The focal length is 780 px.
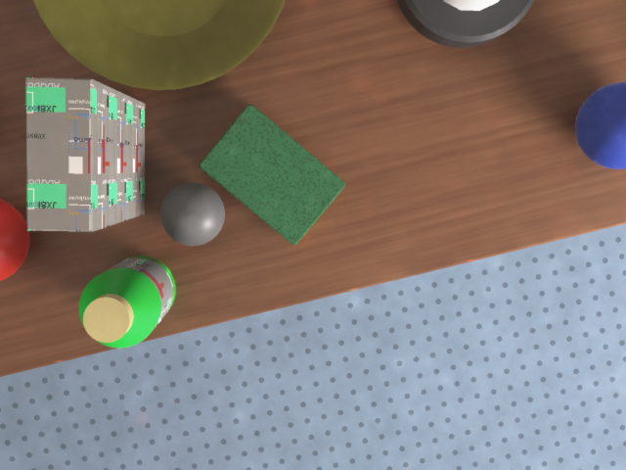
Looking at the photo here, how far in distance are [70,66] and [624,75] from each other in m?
0.446

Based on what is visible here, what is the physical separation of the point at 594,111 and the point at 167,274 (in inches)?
13.84

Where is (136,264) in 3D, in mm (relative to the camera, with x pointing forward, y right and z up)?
(579, -131, -22)

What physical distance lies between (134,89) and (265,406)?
0.928m

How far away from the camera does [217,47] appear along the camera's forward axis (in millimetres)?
607

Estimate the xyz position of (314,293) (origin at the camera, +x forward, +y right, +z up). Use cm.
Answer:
(64.1, 0.1, -4.8)

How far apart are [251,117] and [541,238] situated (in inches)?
10.13

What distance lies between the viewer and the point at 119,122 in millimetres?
527

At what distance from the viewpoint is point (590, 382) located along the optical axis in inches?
57.49

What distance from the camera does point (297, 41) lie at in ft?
2.043

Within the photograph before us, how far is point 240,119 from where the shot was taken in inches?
23.69

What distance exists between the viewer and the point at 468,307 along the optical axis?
4.721 ft

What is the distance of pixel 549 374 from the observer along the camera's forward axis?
1.456m

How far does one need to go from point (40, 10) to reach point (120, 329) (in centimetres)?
25.9

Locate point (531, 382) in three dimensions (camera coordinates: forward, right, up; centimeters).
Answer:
(145.6, 40.8, -27.5)

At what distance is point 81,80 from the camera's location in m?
0.448

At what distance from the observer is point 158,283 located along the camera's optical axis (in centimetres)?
57.3

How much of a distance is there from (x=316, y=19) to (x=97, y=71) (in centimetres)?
17.6
